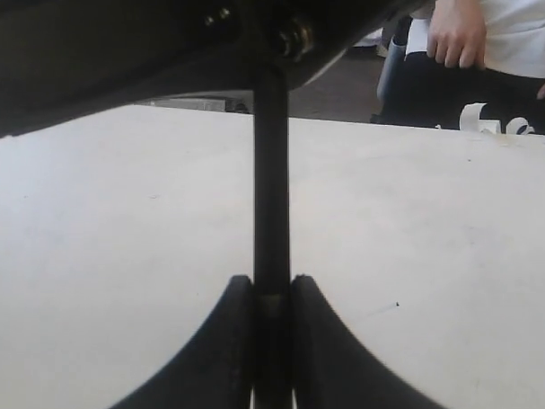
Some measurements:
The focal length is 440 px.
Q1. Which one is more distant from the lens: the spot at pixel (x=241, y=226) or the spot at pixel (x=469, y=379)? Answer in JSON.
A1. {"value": "spot at pixel (x=241, y=226)"}

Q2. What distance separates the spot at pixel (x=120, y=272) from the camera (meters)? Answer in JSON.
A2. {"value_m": 0.326}

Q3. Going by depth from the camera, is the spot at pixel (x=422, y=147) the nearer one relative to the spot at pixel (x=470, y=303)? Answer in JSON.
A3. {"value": false}

